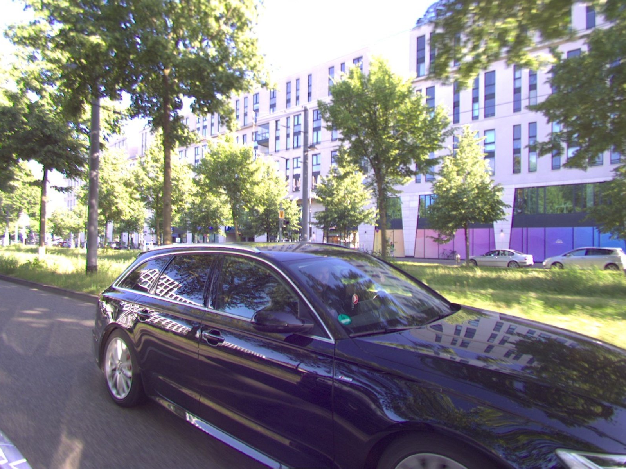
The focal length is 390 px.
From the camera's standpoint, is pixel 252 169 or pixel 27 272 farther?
pixel 252 169

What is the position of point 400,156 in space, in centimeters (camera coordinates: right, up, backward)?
(399, 347, -1813)

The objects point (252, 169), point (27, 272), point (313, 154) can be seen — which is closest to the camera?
point (27, 272)

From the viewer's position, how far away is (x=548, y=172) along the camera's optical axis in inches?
1421

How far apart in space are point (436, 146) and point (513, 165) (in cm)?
2446

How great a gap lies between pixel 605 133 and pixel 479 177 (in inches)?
510

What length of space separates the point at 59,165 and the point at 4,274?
448 centimetres

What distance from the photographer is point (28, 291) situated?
34.4 ft

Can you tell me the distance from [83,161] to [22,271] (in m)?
4.66

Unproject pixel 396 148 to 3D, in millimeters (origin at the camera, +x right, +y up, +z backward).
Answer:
(3769, 3803, -17890)

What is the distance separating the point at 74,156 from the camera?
1498 cm

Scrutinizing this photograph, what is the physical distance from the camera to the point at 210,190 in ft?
84.5

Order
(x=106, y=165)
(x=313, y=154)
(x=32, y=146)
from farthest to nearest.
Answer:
(x=313, y=154) → (x=106, y=165) → (x=32, y=146)

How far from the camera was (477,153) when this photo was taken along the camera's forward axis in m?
27.4

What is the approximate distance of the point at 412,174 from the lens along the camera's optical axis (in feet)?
62.4

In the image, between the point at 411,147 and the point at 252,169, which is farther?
the point at 252,169

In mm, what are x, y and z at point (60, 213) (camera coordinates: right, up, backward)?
(-50557, 4175, -75832)

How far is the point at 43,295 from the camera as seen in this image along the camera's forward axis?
978 centimetres

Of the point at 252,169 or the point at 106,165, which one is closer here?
the point at 252,169

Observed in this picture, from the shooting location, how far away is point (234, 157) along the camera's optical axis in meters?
23.2

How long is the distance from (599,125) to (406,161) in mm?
7293

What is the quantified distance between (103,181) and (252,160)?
20514 mm

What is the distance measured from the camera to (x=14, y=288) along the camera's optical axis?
1113 cm
